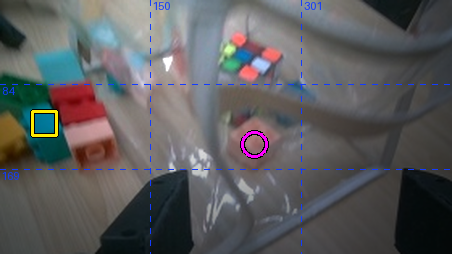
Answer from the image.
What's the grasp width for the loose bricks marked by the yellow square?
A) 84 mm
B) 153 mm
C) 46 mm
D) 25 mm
D
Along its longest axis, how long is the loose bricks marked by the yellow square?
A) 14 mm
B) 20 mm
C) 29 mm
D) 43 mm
D
